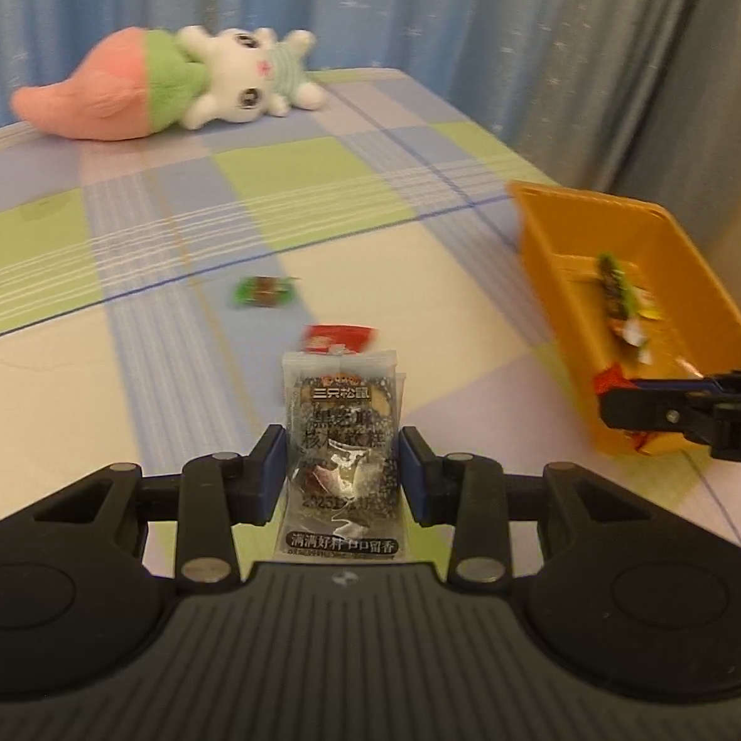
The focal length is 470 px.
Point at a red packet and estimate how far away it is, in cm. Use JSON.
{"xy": [333, 340], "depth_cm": 31.4}
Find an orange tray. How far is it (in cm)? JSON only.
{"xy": [703, 331], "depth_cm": 35.5}
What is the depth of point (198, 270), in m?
0.366
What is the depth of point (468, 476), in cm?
9.6
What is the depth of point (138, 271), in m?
0.356
